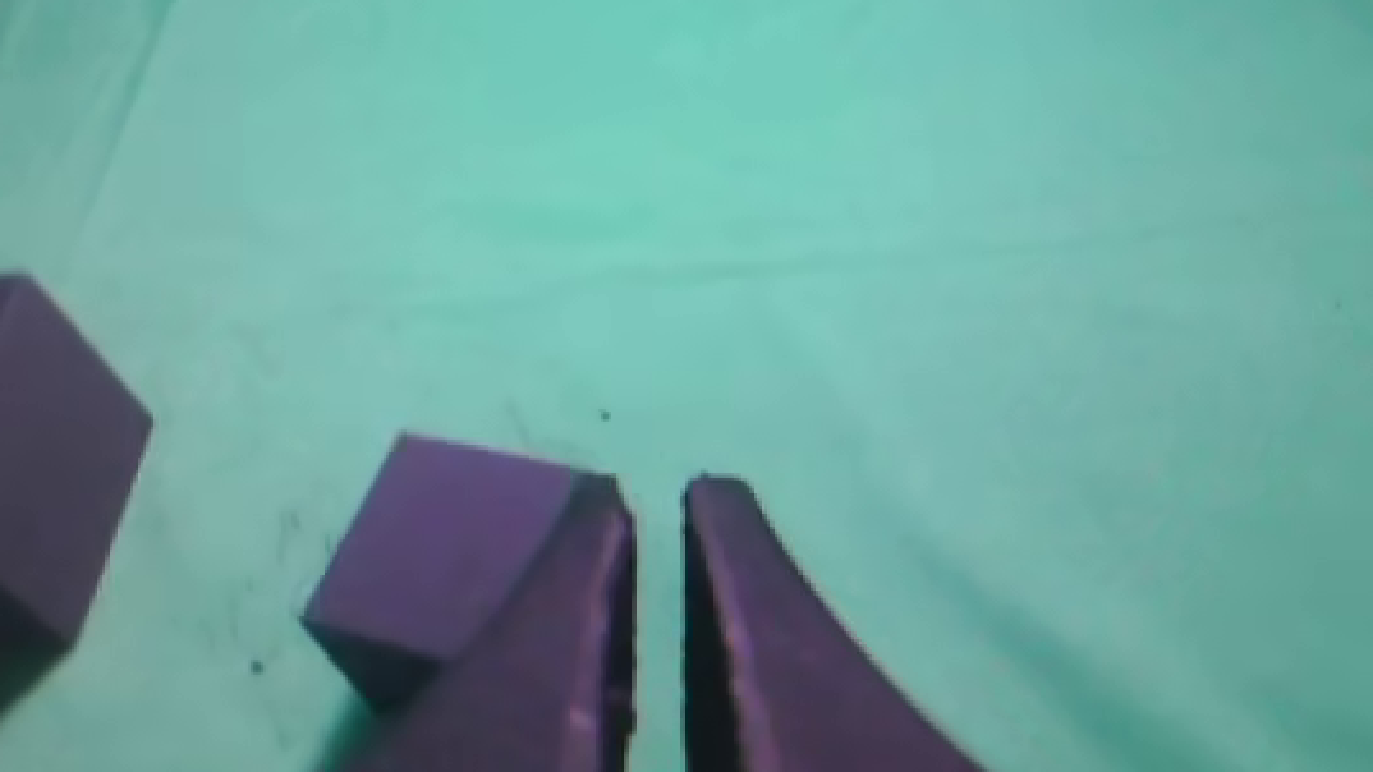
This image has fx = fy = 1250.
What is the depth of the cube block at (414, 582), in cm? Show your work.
Real size ~ 6.5 cm
Endpoints: (353, 683), (494, 452)
Size in pixels = sqrt((494 - 353)**2 + (683 - 452)**2) = 271 px
Depth = focal length * real size / size in pixels = 1250 * 6.5 / 271 = 30.0 cm
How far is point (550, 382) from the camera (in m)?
0.40
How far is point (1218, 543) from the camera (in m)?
0.33
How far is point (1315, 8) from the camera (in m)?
0.46
